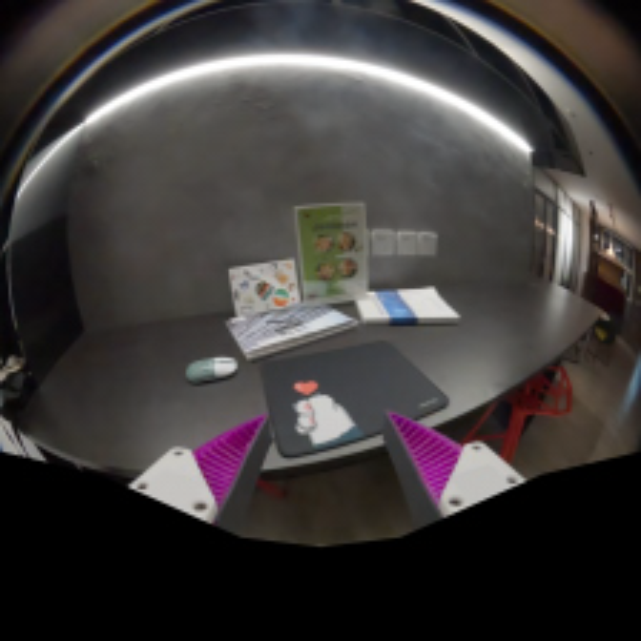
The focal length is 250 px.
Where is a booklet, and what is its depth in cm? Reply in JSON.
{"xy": [296, 327], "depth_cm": 64.1}
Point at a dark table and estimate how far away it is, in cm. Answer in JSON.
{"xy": [115, 387], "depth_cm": 39.4}
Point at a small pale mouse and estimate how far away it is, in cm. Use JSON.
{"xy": [207, 367], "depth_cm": 45.3}
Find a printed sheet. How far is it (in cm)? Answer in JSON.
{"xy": [267, 290], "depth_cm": 76.5}
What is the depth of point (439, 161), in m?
0.767
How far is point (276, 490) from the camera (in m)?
1.075
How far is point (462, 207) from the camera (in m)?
0.866
